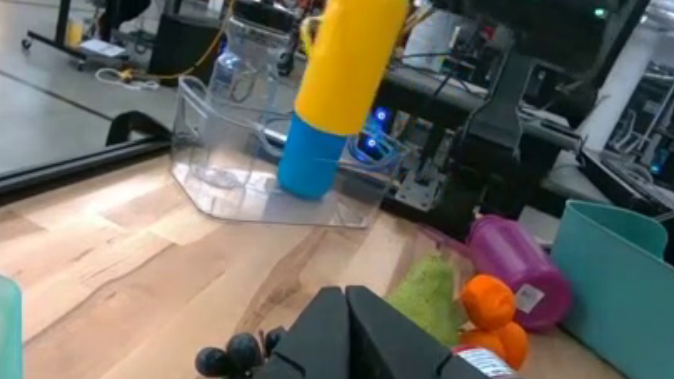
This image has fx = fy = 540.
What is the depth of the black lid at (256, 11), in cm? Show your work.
True span ≈ 6.6 cm
Opposite edges: (233, 4), (294, 23)
Span in the image = √((294 − 233)² + (23 − 4)²) = 64 px
Depth = focal length × true span ÷ span in the image = 540 × 6.6 ÷ 64 = 55.7 cm
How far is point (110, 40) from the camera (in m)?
4.34
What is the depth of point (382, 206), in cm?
73.5
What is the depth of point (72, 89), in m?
3.47
